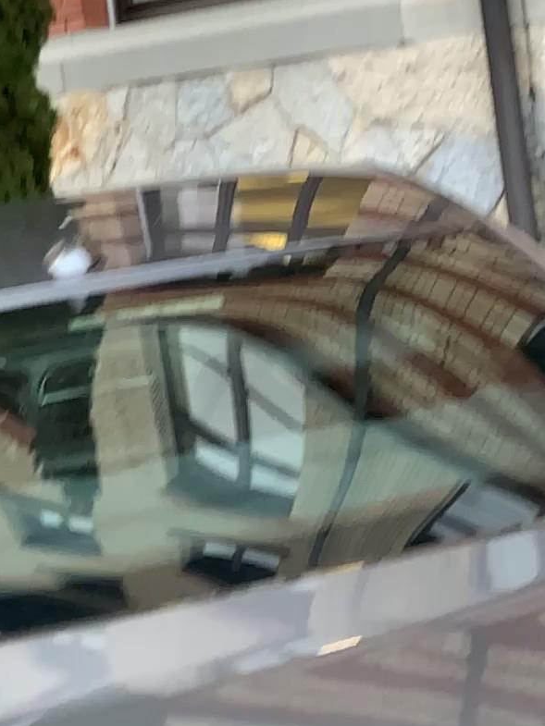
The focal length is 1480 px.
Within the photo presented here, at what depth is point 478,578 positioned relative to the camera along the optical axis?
4.25ft

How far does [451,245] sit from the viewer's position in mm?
1868

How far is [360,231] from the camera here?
1.87 m

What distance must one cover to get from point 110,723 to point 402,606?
258 millimetres

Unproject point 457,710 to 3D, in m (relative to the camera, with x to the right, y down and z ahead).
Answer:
(0.13, 0.24, 1.09)

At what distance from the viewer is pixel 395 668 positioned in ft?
3.70

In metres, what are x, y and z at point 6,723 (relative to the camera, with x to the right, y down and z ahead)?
(-0.20, 0.27, 1.15)

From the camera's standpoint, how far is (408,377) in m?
1.75

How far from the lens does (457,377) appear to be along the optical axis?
1.74m

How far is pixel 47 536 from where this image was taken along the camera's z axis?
4.72 feet

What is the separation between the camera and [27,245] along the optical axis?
1961 millimetres

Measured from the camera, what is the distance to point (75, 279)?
6.11 ft

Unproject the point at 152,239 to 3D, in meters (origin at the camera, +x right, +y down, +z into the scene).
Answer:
(-0.15, -0.16, 1.89)
